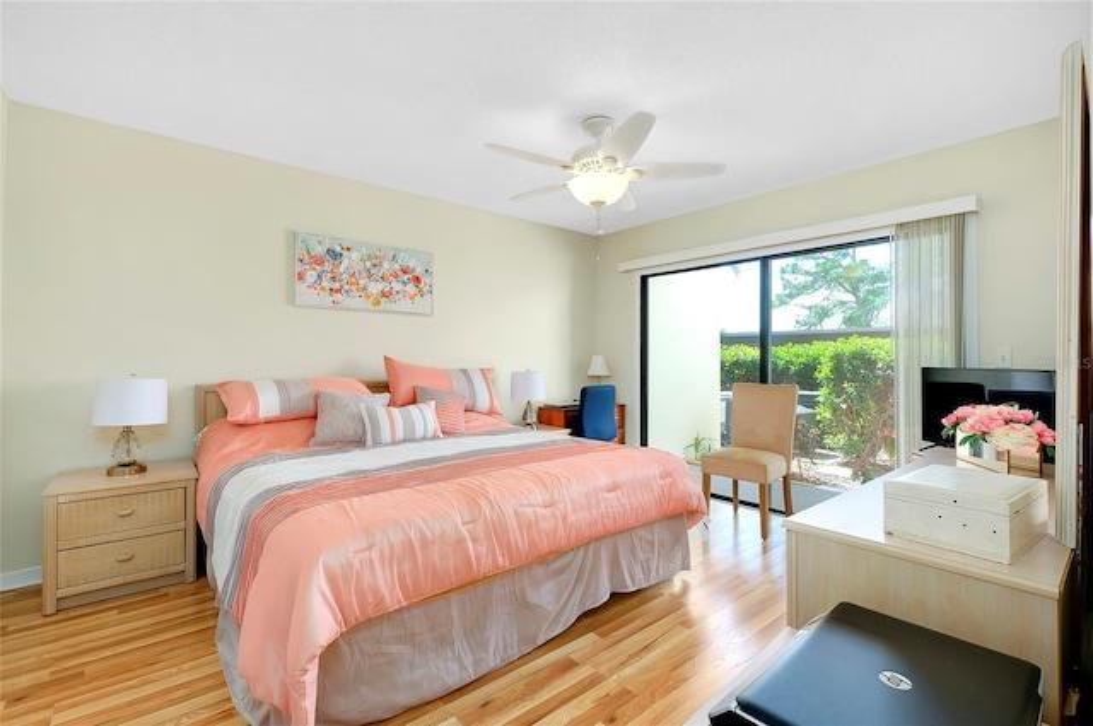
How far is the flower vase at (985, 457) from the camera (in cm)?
181.9
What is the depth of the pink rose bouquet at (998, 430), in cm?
151.1
